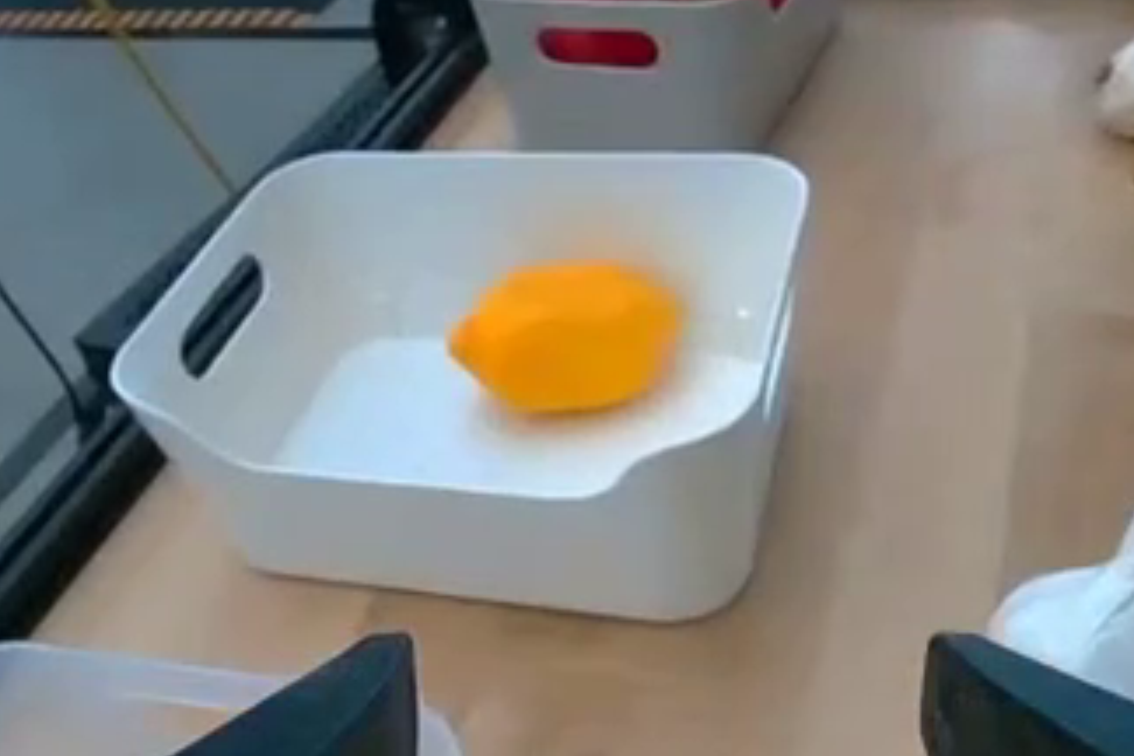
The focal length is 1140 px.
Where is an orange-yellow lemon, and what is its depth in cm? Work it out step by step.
Pixel: (565, 337)
Opposite edges: (449, 337), (680, 337)
Apparent size = 680 - 449 = 231 px
Real size ≈ 8.1 cm
Distance from the camera = focal length × real size / apparent size = 1140 × 8.1 / 231 = 40.0 cm
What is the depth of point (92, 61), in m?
2.95
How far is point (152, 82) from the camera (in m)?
2.69
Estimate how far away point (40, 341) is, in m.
2.04
